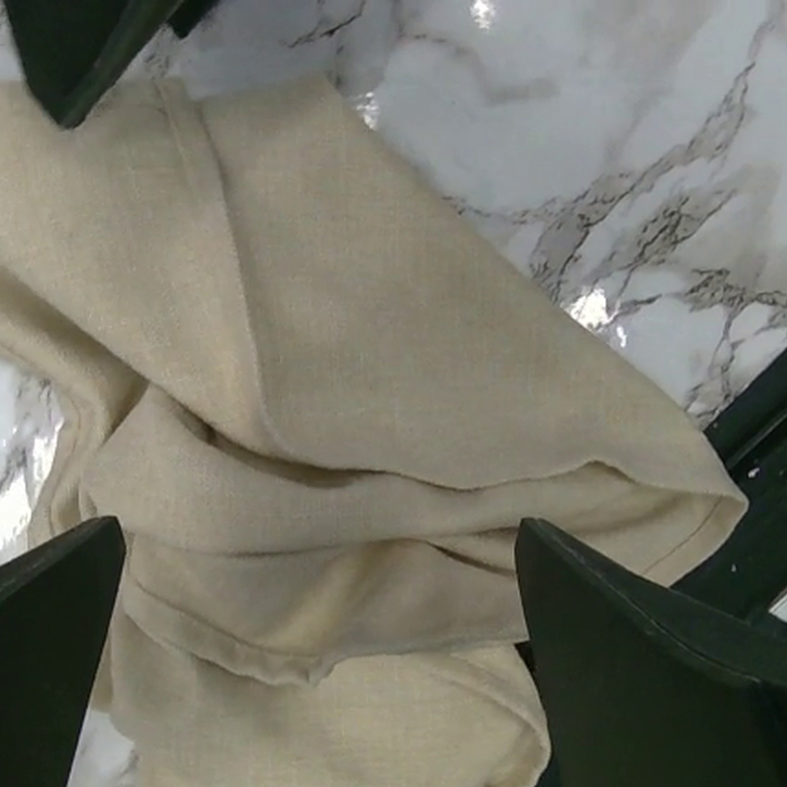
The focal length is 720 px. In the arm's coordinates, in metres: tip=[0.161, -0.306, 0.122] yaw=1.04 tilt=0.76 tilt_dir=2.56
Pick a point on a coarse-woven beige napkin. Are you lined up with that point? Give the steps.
Coarse-woven beige napkin: at (324, 398)
Spot straight below the gripper: (314, 493)
Gap right in the picture: about 0.004 m
Gap up in the picture: about 0.025 m
Picture right, in the arm's axes = (cos(yaw), sin(yaw)) = (cos(1.04), sin(1.04)) = (0.506, 0.862)
Picture up, in the arm's axes = (-sin(yaw), cos(yaw)) = (-0.862, 0.506)
Move = gap right * picture right + gap up * picture up = 0.004 * (0.506, 0.862) + 0.025 * (-0.862, 0.506) = (-0.020, 0.016) m
Goal = tip + move = (0.161, -0.306) + (-0.020, 0.016) = (0.141, -0.290) m
Length of the move = sqrt((-0.020)^2 + 0.016^2) = 0.026 m
Lined up (within 0.02 m)? 0.026 >= 0.02, so no
